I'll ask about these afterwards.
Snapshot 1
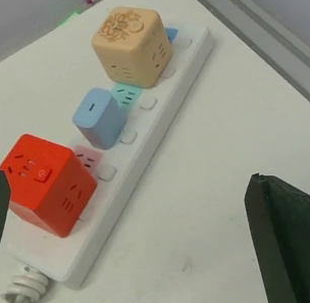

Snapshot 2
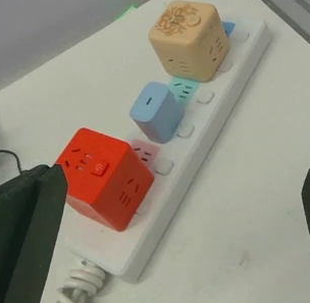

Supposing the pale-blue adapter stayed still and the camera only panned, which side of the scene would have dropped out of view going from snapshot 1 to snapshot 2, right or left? right
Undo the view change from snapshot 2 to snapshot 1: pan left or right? left
